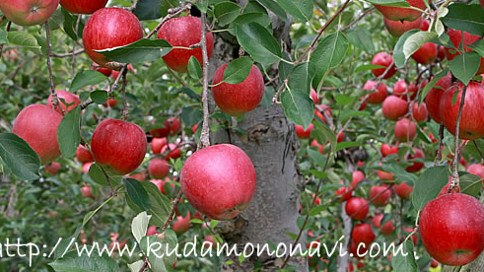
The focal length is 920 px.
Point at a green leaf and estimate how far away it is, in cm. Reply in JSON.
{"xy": [138, 51], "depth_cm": 109.9}
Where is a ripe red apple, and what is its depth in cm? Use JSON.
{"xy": [219, 180], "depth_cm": 107.5}
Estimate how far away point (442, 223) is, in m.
1.221
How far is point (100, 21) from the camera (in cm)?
116.8
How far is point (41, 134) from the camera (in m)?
1.306
